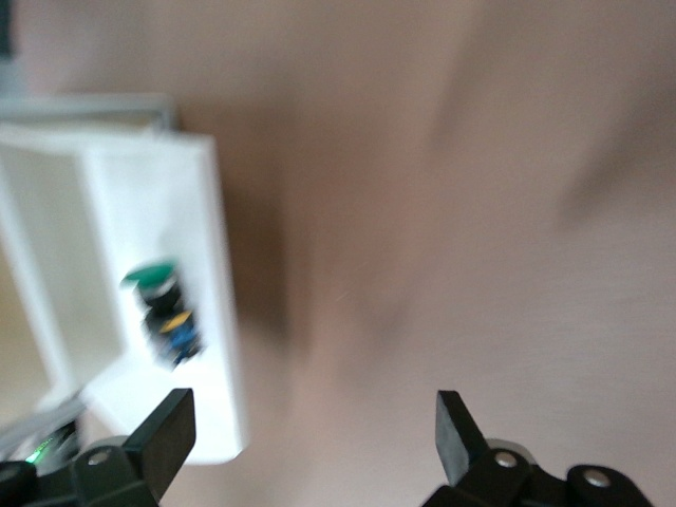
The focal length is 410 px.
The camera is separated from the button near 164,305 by 344 mm.
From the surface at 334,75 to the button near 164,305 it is 229 mm.
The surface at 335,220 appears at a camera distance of 306 mm.
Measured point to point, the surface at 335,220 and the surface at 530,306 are 145 mm apart.
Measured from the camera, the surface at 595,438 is 230 mm away.
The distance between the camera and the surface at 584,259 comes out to 207 mm.
